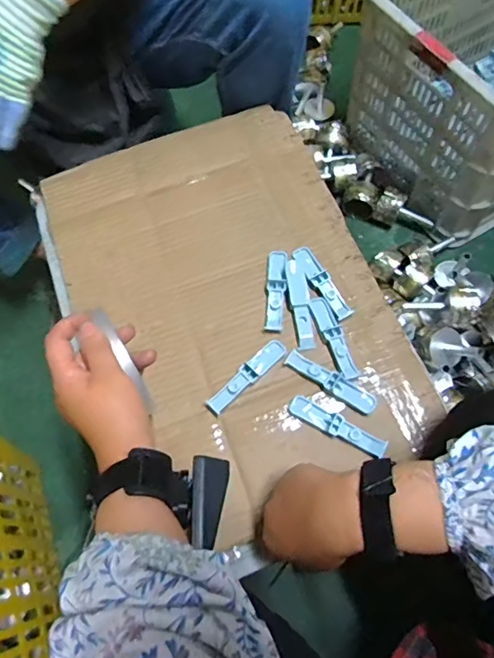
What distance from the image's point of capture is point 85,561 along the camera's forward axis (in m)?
0.301

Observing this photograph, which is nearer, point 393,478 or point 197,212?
point 393,478

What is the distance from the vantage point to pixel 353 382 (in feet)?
1.674

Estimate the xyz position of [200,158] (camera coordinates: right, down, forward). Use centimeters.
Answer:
(-6.0, -22.0, 63.8)

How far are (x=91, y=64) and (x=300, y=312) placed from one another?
0.494 meters

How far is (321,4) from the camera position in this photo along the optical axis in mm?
1147

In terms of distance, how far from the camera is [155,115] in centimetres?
80.2

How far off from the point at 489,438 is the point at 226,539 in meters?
0.253

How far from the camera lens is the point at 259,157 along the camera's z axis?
63.7cm

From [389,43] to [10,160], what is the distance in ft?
2.020

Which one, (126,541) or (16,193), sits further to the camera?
(16,193)

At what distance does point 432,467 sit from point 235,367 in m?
0.231

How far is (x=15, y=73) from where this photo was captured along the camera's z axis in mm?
510

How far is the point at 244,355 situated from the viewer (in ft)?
1.742

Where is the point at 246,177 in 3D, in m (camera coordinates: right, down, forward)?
(-0.001, -0.193, 0.630)

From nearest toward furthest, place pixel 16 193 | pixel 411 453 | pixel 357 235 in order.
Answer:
pixel 411 453 < pixel 16 193 < pixel 357 235

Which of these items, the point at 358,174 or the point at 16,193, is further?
the point at 358,174

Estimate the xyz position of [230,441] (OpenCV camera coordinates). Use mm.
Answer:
(-16, 112, 494)

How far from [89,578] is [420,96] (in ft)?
2.672

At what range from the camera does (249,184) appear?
0.626 meters

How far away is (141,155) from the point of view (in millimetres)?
649

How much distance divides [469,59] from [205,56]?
2.409 feet

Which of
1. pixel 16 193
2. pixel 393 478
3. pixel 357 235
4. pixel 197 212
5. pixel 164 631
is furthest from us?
pixel 357 235
